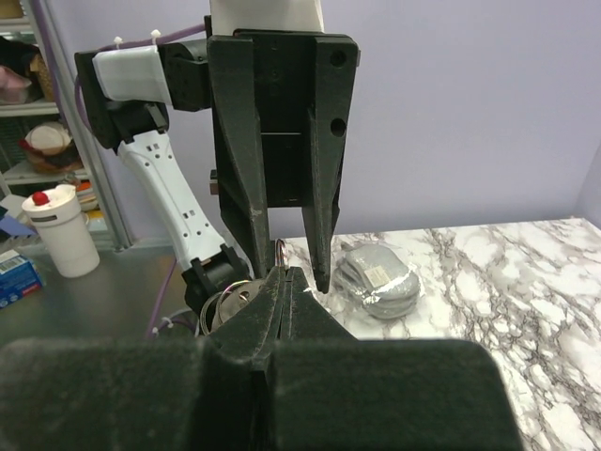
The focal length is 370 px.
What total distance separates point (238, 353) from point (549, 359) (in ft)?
2.003

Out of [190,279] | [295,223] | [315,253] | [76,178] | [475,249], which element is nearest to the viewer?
[315,253]

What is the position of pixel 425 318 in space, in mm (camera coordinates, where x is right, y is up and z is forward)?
(201, -150, 602)

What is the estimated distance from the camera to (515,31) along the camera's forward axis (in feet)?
2.172

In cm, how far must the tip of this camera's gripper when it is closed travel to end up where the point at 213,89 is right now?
9.5

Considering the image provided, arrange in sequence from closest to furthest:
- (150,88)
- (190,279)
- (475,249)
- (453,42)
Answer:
(150,88)
(190,279)
(453,42)
(475,249)

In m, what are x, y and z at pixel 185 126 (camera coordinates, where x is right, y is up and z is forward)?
(-0.229, 0.197, 0.717)

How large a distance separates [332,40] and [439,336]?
509mm

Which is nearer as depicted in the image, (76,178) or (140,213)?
(140,213)

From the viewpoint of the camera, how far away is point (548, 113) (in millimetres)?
746

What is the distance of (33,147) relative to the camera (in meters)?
2.047

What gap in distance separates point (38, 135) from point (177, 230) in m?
2.047

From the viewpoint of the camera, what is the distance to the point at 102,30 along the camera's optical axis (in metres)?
0.627

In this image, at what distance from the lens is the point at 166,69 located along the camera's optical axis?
320 millimetres

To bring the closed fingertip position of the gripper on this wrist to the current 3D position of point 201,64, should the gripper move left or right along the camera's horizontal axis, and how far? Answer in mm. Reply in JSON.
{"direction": "left", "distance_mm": 72}

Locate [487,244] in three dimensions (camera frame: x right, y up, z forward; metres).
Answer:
(0.386, -0.036, 0.766)

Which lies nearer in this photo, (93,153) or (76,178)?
(93,153)

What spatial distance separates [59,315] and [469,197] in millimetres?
859

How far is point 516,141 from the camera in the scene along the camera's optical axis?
773mm

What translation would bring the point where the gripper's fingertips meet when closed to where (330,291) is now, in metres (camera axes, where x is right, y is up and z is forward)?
(0.055, -0.096, 0.518)

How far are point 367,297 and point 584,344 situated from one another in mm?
327

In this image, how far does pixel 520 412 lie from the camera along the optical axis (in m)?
0.461

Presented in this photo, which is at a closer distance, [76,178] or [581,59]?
[581,59]

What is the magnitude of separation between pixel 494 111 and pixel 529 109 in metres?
0.073

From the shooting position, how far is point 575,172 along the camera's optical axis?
0.822m

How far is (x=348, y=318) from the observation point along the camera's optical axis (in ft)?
2.000

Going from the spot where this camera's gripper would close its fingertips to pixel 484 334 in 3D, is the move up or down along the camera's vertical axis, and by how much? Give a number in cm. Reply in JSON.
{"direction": "down", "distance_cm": 14.6}
